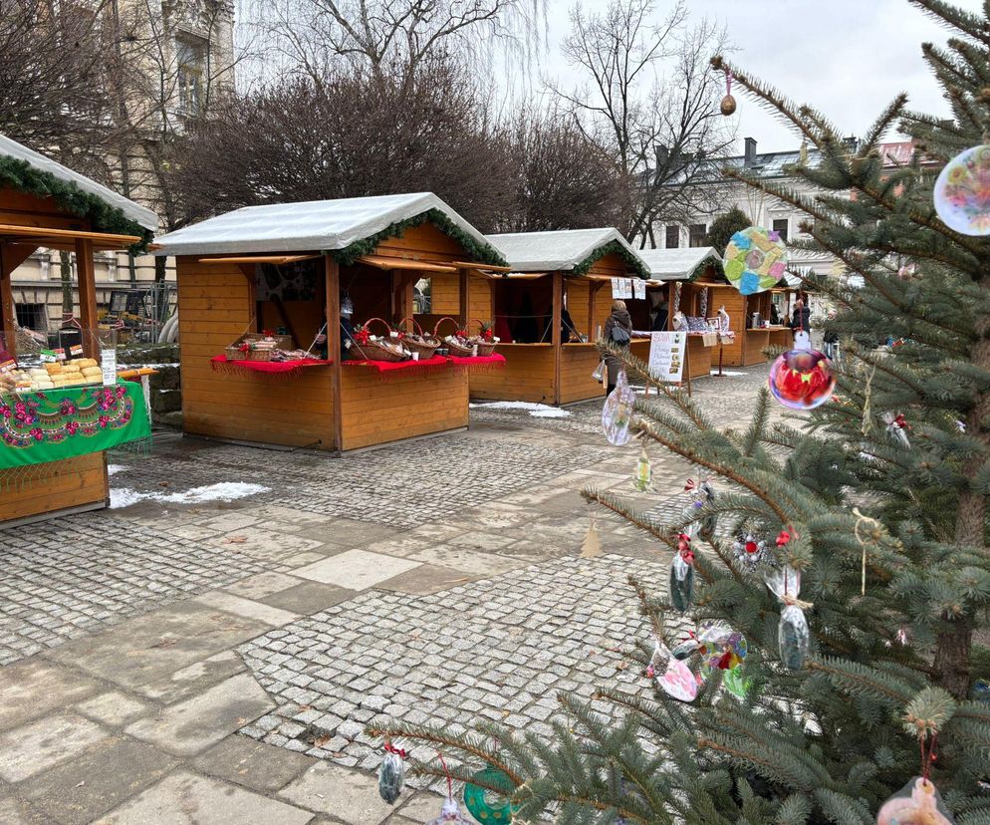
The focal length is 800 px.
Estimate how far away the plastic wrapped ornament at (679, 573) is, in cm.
197.1
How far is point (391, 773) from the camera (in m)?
2.174
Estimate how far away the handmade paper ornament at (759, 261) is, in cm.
228.3
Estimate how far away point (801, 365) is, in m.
2.174
